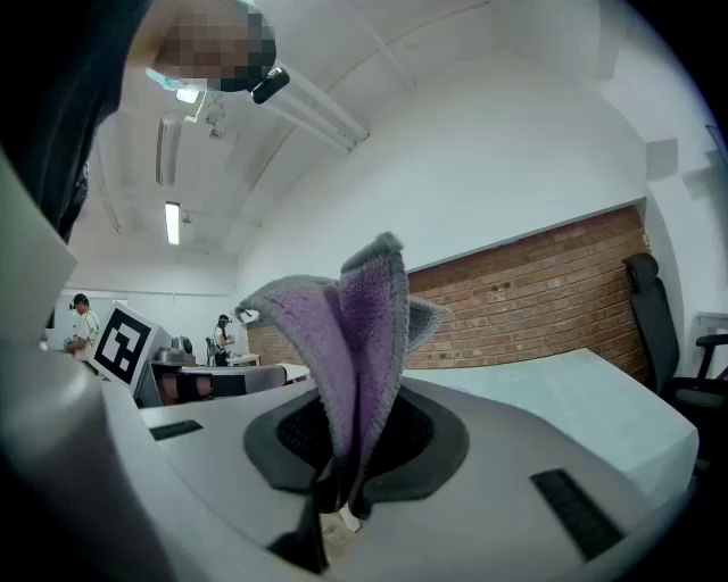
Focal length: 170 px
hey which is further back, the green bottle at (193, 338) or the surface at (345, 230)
I can't find the green bottle in this picture.
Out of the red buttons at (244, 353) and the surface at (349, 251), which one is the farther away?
I don't see the red buttons anywhere in the frame.
